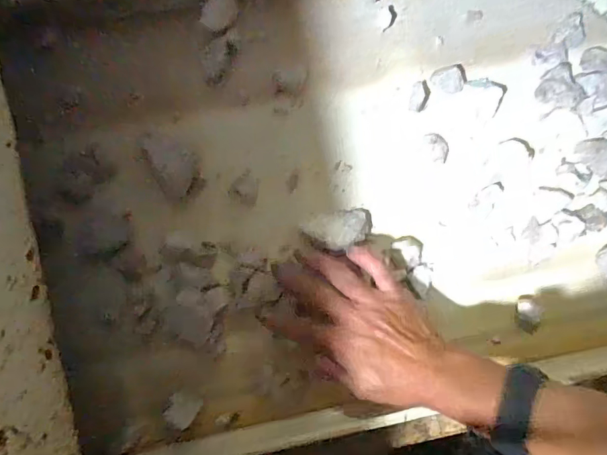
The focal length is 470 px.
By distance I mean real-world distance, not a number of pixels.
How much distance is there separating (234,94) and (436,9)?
204mm

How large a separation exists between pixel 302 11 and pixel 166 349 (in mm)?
322

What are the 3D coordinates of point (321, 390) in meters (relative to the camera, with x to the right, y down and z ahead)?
(0.018, 0.151, 0.435)

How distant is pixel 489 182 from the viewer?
1.392 ft

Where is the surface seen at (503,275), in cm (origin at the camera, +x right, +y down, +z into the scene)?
(19.2, 4.6, 43.7)

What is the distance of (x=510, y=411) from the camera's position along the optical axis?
0.314 metres

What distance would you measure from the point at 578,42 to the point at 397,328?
31.7 centimetres

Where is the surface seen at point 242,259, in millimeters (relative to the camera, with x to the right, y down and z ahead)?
(-53, 28, 421)

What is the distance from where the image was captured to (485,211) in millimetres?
428

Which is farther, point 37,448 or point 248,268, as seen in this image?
point 248,268

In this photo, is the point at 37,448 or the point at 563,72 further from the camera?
the point at 563,72

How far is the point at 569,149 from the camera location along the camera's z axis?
43.1 centimetres

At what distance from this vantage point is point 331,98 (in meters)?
0.426

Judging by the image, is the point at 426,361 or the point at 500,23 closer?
the point at 426,361

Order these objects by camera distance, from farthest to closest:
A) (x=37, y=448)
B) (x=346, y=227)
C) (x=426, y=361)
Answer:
(x=346, y=227)
(x=426, y=361)
(x=37, y=448)

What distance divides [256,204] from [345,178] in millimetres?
84

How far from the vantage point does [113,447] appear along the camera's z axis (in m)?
0.411

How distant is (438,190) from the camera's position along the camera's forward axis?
42.6cm

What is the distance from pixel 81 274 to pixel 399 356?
272 mm

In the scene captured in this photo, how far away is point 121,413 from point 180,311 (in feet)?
0.327

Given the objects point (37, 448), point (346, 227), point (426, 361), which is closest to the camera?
point (37, 448)

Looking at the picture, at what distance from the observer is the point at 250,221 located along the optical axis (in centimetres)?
42.4

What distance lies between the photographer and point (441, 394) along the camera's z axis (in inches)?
13.65
